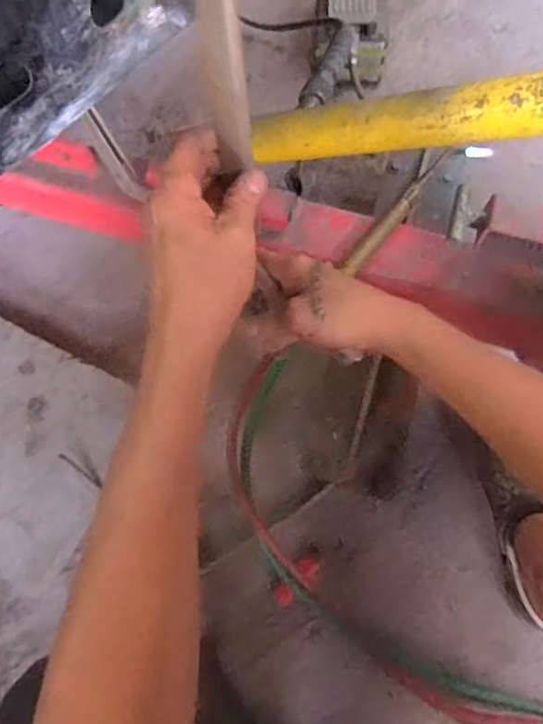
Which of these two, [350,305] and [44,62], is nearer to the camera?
[44,62]

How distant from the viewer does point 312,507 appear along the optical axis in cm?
84.3

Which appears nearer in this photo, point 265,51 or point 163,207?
point 163,207

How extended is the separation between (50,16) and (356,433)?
0.590m

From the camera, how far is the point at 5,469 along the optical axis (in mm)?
833

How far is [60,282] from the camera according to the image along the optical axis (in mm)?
979

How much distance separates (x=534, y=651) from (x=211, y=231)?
2.343ft

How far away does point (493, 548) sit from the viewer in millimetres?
839

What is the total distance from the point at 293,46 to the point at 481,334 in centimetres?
73.1

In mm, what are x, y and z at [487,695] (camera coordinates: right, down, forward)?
(247, 370, 794)

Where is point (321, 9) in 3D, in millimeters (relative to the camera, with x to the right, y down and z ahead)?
(95, -678, 1025)

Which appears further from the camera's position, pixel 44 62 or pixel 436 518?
pixel 436 518

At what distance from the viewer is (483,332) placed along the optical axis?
765mm

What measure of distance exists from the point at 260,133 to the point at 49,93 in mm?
349

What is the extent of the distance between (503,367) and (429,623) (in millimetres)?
520

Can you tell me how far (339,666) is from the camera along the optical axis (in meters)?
0.804

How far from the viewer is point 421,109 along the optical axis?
0.529 metres

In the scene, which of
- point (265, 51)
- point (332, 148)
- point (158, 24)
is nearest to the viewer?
point (158, 24)

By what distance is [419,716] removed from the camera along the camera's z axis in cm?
79.3

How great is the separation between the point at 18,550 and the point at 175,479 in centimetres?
57.0

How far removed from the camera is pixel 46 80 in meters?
0.297

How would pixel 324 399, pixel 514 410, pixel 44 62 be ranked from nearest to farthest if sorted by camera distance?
1. pixel 44 62
2. pixel 514 410
3. pixel 324 399

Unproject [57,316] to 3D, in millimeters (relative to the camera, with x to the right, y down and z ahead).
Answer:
(-351, -84, 952)
